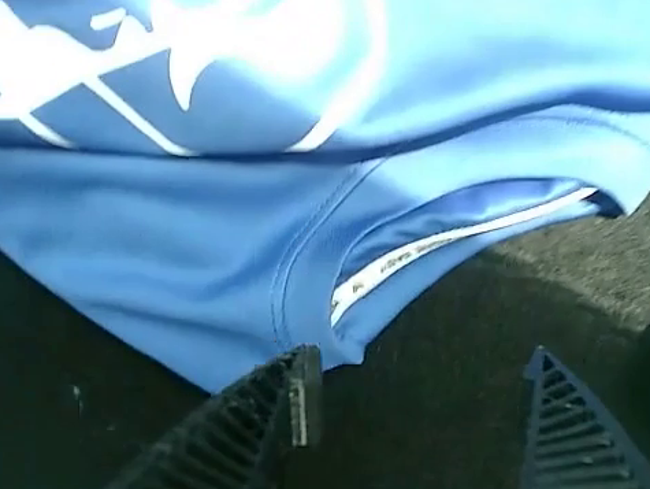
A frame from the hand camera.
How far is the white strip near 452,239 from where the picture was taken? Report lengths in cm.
20.9 cm

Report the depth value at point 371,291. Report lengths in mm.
212 mm

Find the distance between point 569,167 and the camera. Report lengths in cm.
19.7 cm

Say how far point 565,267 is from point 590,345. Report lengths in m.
0.034 m

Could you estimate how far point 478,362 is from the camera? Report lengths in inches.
9.5 in

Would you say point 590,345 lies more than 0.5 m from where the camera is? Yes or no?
no

